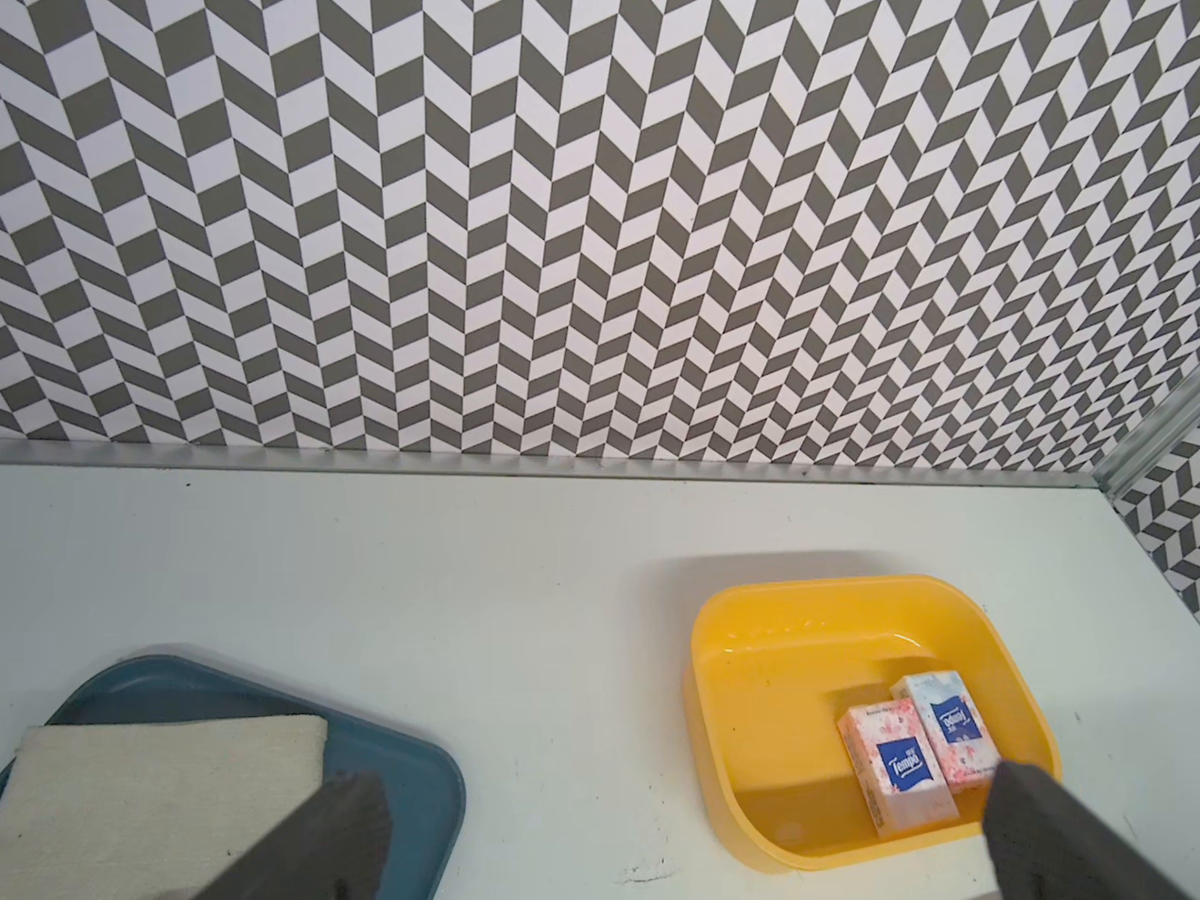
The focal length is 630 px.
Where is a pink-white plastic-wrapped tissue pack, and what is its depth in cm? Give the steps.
Position in the image: (882, 731)
Opposite edges: (859, 779), (932, 752)
Size in pixels = sqrt((932 - 859)^2 + (779 - 752)^2) = 78 px
True size ≈ 5.3 cm
Depth = focal length * true size / size in pixels = 630 * 5.3 / 78 = 42.8 cm
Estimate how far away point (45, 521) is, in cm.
42.0
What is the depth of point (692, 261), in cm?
45.4
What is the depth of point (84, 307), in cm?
39.0
